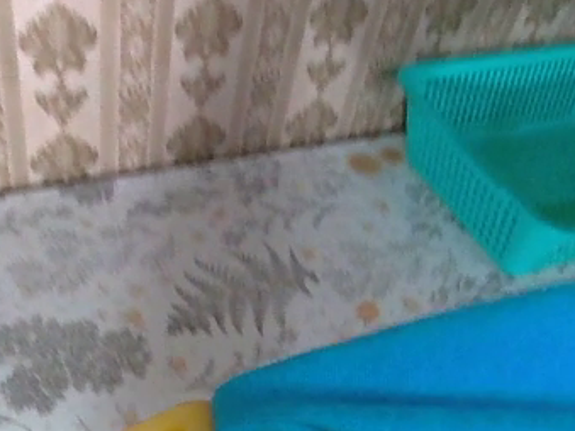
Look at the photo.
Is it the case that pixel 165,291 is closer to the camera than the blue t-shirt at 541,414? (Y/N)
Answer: N
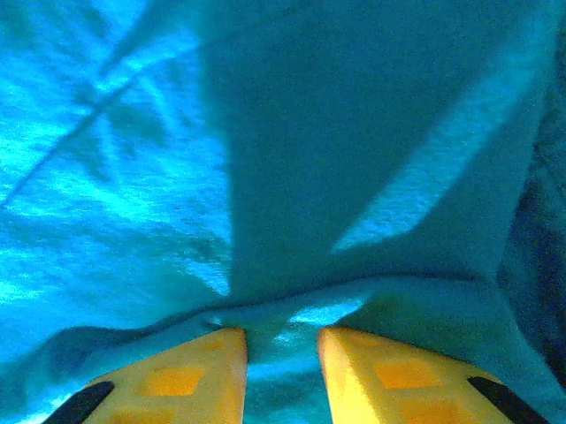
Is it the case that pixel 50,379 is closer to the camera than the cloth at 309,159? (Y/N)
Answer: N
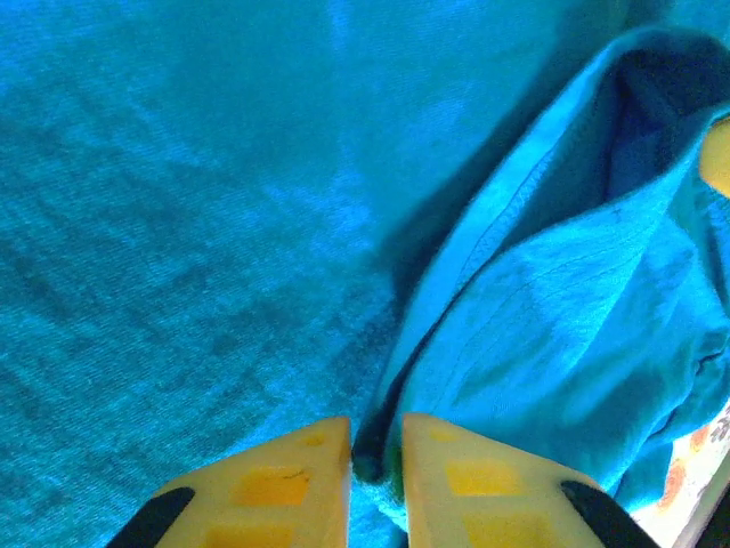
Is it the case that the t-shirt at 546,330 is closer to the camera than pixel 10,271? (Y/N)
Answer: N
